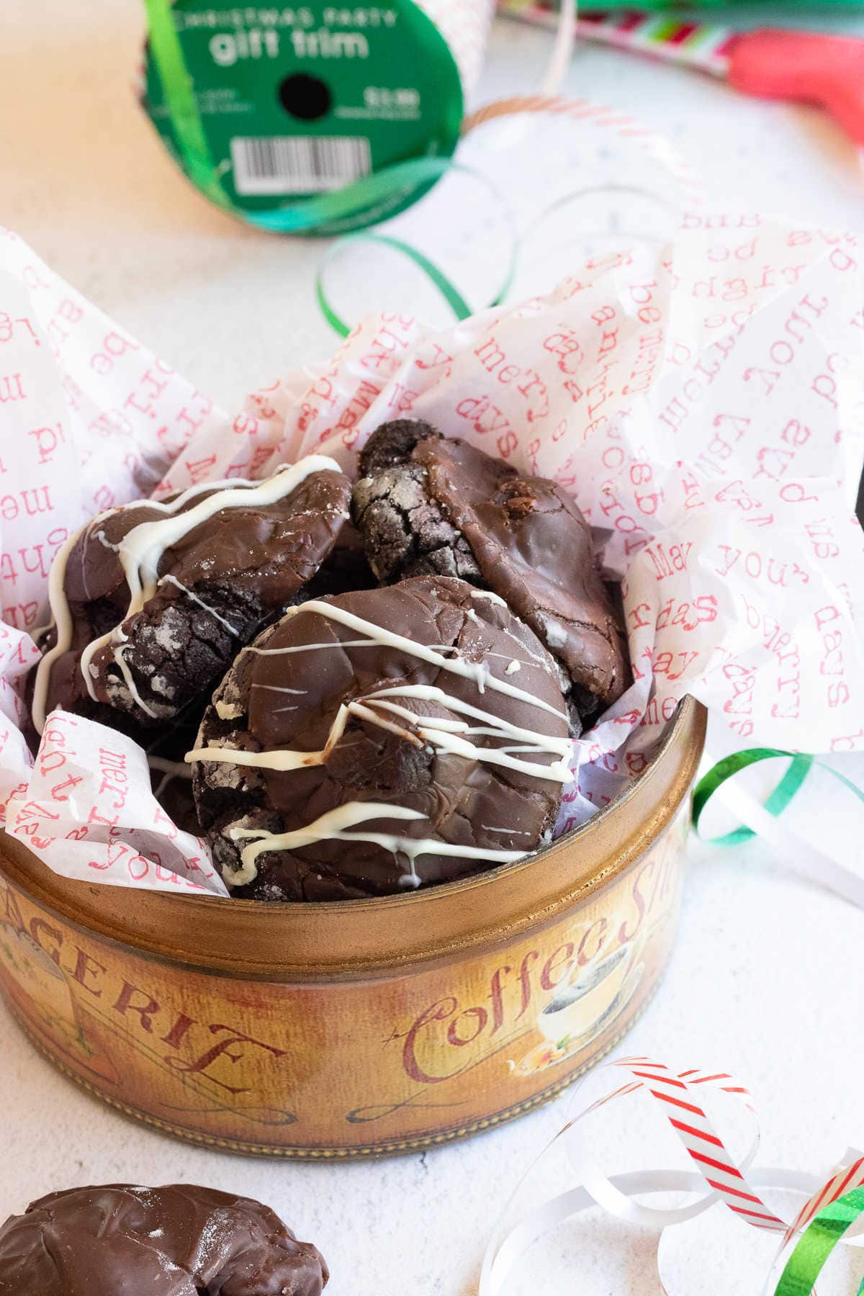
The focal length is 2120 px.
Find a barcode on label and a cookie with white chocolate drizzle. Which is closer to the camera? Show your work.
Barcode on label: pixel (298, 162), depth ≈ 61.4 cm
Cookie with white chocolate drizzle: pixel (381, 745), depth ≈ 35.7 cm
Depths: 35.7 < 61.4
Closer: cookie with white chocolate drizzle
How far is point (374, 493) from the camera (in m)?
0.395
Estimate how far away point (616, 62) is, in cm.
71.5
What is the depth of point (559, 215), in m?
0.649
